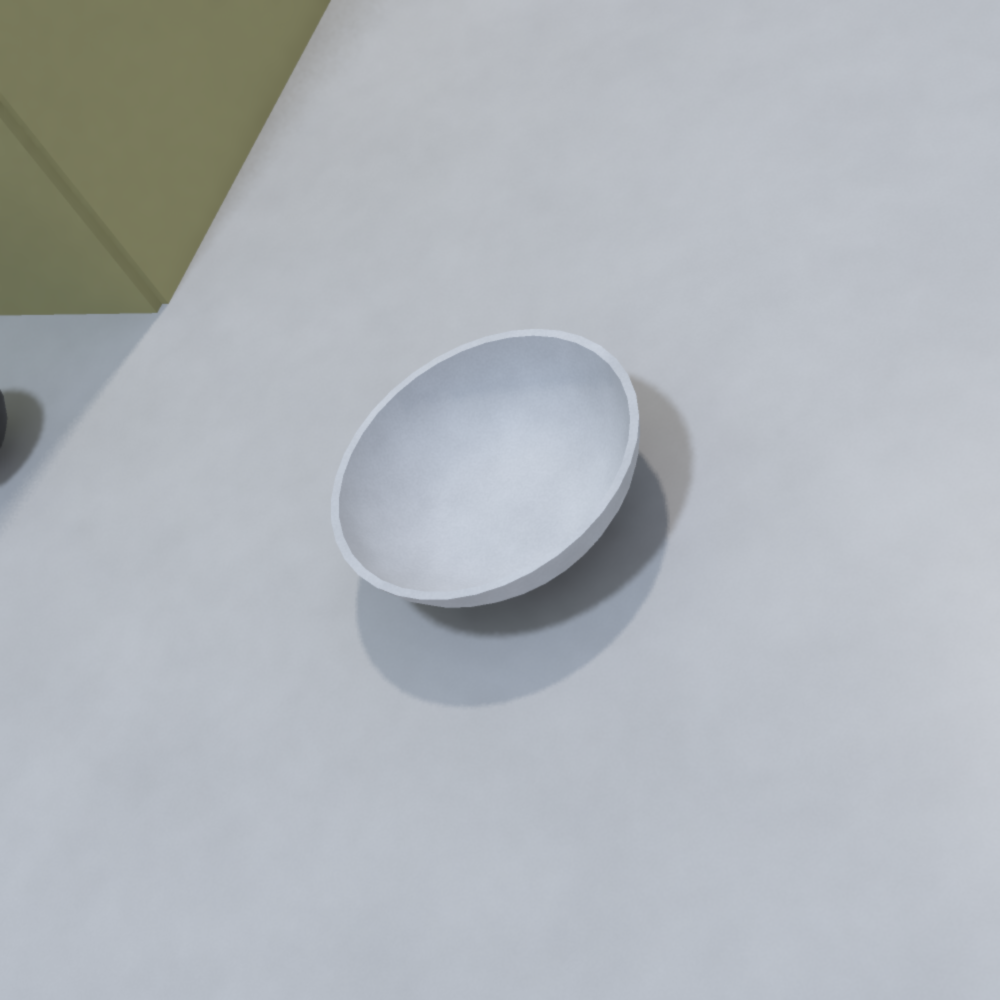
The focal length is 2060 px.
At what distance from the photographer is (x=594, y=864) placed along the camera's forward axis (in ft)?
1.959

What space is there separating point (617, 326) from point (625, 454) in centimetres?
9.6

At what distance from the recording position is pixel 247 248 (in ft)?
2.780

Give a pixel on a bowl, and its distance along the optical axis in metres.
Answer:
(488, 469), 0.706 metres

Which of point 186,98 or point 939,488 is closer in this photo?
point 939,488

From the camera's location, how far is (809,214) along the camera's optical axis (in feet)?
2.368

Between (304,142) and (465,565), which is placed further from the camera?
(304,142)

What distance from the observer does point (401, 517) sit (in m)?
0.700

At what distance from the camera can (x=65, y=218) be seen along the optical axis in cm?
81.0

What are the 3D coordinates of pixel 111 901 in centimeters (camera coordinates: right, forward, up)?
(-12.5, 66.5, -13.0)

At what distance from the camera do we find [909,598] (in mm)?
607

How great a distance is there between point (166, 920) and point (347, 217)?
12.16 inches

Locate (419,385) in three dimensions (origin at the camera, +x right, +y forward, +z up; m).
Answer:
(-0.028, 0.709, 0.039)

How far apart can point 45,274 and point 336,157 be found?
13.0cm

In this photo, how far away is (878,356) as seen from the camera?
669 mm

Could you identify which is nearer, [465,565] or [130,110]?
[465,565]

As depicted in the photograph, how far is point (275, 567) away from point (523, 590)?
0.120 m

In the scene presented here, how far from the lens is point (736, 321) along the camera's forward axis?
0.705 m
